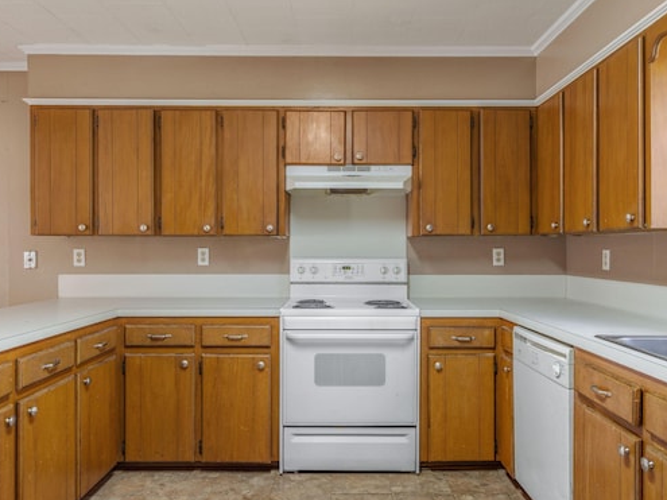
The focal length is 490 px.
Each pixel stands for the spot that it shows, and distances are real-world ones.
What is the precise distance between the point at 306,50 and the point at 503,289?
201 centimetres

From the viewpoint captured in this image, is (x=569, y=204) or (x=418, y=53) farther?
(x=418, y=53)

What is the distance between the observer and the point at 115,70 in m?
3.11

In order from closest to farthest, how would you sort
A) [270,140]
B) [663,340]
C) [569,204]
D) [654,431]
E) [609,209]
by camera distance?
[654,431]
[663,340]
[609,209]
[569,204]
[270,140]

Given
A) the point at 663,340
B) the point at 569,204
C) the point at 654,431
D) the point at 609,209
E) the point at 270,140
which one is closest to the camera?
the point at 654,431

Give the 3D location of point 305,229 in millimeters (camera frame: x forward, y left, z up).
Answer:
(3253, 187, 134)

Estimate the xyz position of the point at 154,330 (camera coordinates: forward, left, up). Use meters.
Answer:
(2.69, 0.98, -0.44)

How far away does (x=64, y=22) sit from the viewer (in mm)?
2765

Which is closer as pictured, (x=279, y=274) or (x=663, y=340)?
(x=663, y=340)

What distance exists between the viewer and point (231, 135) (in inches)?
117

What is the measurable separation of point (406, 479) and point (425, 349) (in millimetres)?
690

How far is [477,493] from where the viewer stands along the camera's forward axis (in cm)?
244

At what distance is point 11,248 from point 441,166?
2.88 metres

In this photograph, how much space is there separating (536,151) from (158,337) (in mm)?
2448

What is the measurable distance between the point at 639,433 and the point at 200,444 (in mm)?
2123

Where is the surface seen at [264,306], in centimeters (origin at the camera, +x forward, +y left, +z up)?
(275, 39, -32)

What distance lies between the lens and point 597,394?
5.50ft

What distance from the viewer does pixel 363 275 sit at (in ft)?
10.3

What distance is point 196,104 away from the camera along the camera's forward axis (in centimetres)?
302

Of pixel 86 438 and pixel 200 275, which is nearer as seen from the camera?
pixel 86 438

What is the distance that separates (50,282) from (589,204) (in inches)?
129

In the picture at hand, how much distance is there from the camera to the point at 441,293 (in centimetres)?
327

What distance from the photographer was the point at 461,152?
9.70ft
